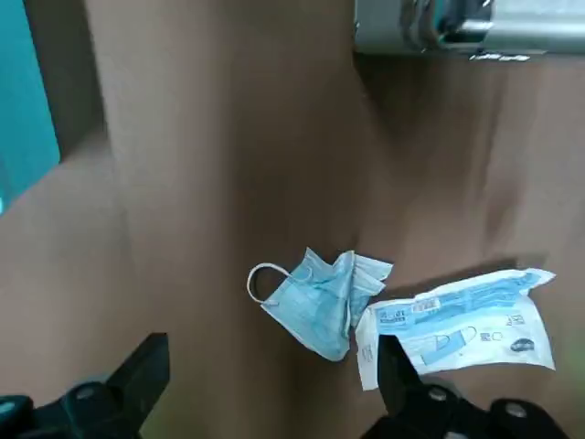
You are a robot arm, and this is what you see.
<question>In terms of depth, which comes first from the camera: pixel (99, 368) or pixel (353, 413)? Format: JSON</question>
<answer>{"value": "pixel (99, 368)"}</answer>
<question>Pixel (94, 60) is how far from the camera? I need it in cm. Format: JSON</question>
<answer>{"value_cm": 27.9}</answer>
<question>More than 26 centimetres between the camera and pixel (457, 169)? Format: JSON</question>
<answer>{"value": true}</answer>
